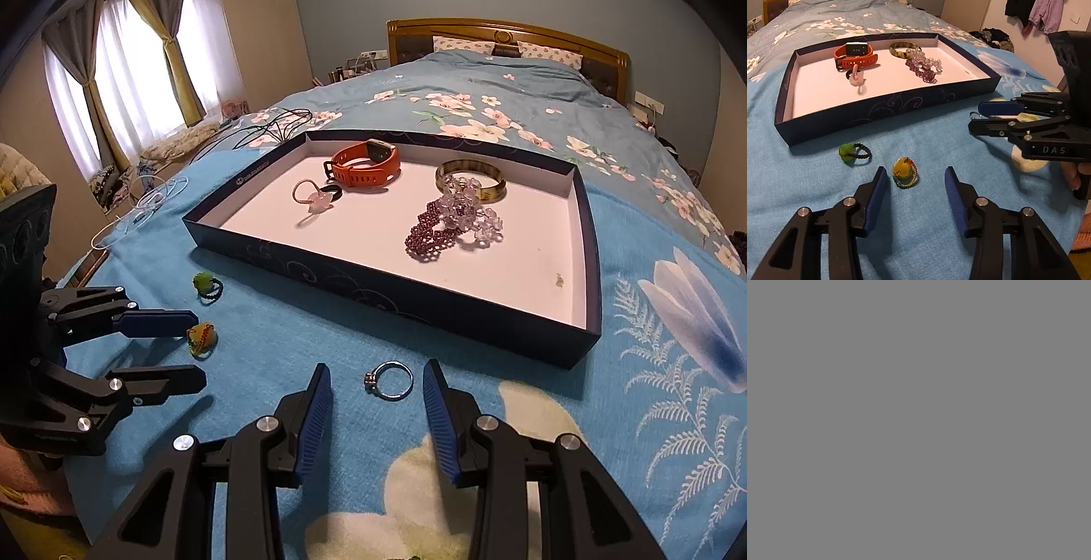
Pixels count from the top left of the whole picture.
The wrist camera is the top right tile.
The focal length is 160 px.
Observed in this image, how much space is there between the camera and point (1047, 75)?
108.6 cm

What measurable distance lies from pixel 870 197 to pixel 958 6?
257.4 centimetres

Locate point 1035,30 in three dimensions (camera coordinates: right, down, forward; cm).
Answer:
(115.3, -104.0, 98.6)

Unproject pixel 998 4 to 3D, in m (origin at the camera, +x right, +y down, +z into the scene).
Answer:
(0.924, -1.524, 1.173)

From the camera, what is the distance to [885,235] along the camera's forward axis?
0.10m

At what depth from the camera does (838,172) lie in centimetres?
12.0

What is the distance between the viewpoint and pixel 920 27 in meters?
0.73

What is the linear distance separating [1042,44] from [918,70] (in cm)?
161.8

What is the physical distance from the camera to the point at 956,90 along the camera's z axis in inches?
7.30

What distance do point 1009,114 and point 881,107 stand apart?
0.497 feet

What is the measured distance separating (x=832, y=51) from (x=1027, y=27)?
1723mm

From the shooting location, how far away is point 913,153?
0.476ft

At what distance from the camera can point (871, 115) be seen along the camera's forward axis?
0.15m

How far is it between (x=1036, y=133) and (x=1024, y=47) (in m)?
1.74

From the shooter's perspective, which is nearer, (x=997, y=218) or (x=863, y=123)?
(x=997, y=218)

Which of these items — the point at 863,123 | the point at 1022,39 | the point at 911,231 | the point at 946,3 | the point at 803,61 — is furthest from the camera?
the point at 946,3

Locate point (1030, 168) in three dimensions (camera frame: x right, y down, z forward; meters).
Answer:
(0.134, 0.036, 0.158)

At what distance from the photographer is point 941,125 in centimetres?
17.3

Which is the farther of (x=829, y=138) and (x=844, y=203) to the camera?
(x=829, y=138)

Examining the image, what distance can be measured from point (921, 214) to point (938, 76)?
0.651 ft

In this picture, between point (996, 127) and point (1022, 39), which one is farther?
point (1022, 39)

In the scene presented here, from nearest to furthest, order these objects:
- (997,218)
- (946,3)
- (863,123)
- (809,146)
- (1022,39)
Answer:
1. (997,218)
2. (809,146)
3. (863,123)
4. (1022,39)
5. (946,3)

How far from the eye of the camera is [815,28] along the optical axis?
1.331ft
